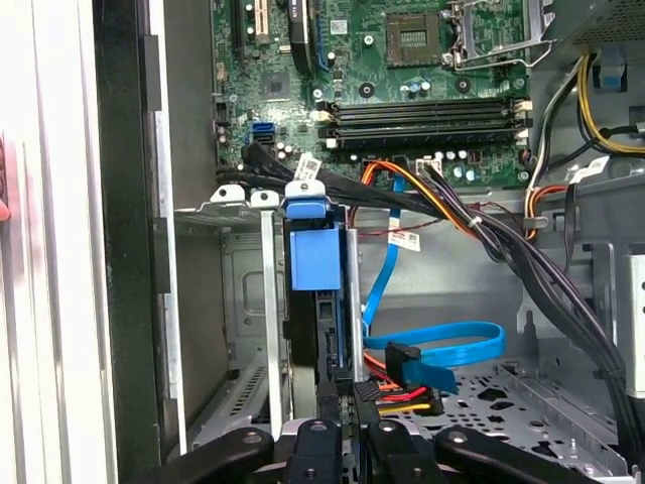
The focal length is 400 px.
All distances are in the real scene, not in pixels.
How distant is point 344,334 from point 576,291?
140mm

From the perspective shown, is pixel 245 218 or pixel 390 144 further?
pixel 390 144

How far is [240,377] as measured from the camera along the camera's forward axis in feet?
0.963

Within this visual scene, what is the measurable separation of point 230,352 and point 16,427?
0.204 m

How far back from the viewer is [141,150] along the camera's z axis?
0.161 m

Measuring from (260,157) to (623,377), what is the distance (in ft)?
0.767

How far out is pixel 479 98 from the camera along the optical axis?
1.007 feet

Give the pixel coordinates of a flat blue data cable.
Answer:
(443,352)

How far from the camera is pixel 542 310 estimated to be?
0.697 ft

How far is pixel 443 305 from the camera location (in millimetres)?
332

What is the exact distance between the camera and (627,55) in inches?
11.87

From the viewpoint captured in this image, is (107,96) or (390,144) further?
(390,144)

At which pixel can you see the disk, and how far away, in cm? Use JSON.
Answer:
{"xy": [314, 264], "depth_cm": 17.6}

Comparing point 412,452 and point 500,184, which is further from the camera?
point 500,184

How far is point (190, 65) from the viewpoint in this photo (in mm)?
266

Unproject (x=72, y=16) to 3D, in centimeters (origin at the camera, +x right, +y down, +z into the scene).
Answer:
(-21.3, -19.7, 34.0)

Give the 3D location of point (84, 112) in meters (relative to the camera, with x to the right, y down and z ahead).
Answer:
(-0.203, -0.115, 0.340)

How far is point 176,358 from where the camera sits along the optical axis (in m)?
0.168

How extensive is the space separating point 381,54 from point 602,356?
0.255 m
